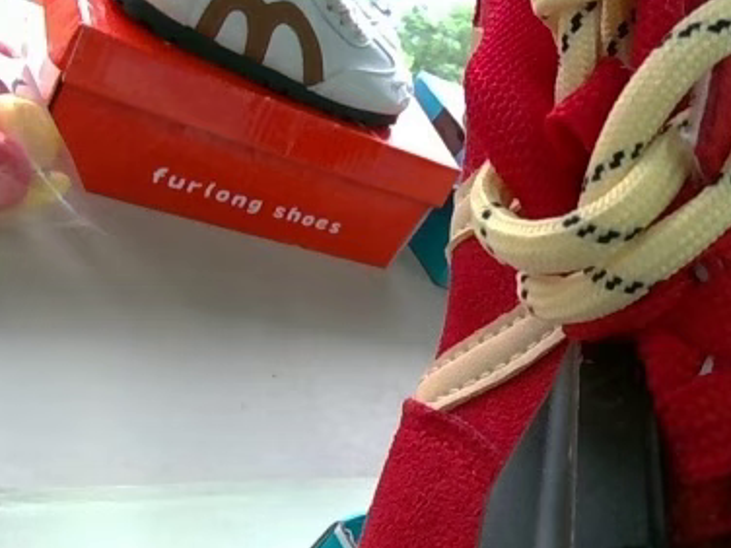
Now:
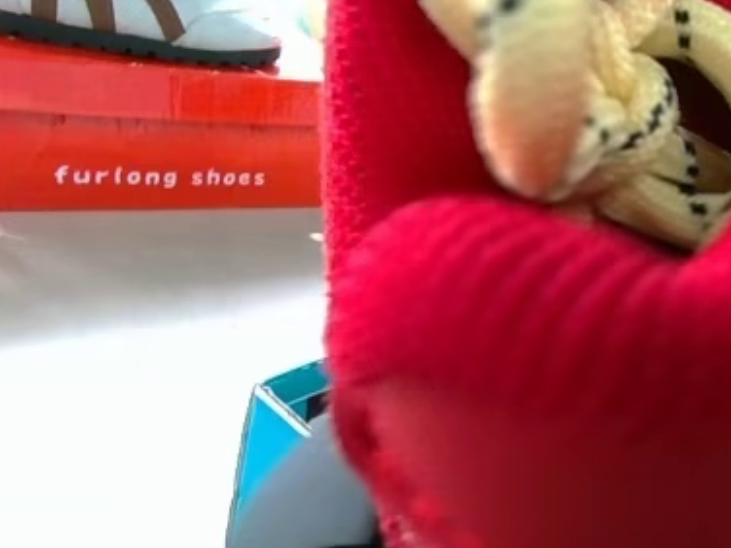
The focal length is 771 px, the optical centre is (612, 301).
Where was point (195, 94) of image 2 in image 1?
[310, 138]
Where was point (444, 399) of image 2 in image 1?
out of view
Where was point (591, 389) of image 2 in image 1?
out of view
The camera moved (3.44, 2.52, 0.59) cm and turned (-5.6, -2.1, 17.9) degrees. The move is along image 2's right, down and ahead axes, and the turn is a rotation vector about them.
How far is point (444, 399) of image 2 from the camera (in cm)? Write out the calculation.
Same point in image 1: out of view, so can't triangulate
Depth: about 5.3 cm
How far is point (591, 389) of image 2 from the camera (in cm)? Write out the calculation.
Same point in image 1: out of view, so can't triangulate
Depth: about 5.1 cm
